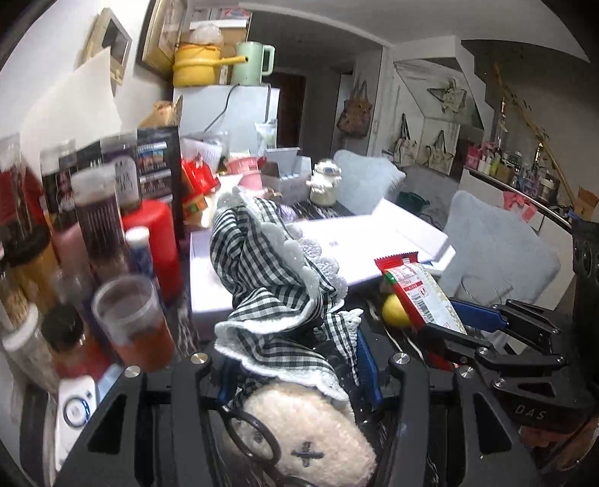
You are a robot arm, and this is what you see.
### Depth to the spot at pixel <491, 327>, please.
Looks like 12.7 cm.

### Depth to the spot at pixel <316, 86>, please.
Looks like 317.9 cm.

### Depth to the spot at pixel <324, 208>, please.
Looks like 81.7 cm.

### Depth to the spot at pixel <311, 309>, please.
Looks like 8.8 cm.

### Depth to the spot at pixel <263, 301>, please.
Looks like 8.3 cm.

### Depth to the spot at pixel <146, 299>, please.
Looks like 22.2 cm.

